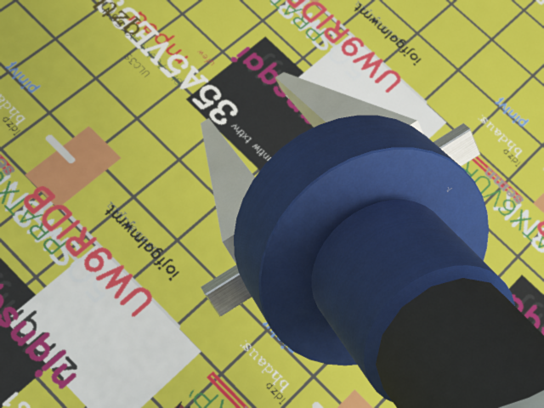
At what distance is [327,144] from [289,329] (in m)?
0.064

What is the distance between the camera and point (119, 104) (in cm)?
60.6

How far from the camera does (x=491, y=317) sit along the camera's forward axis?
0.278m

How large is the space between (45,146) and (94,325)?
110 mm

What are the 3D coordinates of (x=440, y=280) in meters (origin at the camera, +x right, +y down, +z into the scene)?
(0.048, 0.022, 0.294)

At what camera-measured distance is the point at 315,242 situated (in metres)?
0.333

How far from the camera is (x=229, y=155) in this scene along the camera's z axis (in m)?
0.418

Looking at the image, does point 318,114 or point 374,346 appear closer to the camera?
point 374,346

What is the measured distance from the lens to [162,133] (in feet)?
1.978

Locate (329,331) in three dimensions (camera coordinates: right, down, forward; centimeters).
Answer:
(2.0, 4.4, 35.2)

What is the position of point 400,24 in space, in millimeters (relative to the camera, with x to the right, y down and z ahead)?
(83, -116, 664)

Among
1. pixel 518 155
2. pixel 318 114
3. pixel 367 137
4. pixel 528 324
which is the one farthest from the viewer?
pixel 518 155

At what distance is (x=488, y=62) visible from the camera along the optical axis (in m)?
0.663

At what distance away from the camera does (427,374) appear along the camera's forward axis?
10.80 inches

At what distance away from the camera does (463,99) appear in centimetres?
64.8

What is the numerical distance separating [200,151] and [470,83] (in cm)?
18.2

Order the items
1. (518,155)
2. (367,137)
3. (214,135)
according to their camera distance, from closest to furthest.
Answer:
(367,137), (214,135), (518,155)

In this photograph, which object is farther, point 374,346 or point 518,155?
point 518,155

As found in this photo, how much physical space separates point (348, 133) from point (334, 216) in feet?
0.093

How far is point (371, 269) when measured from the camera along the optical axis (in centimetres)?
30.7

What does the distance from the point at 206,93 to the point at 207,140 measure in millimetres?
182

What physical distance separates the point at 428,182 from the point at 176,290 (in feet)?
0.843
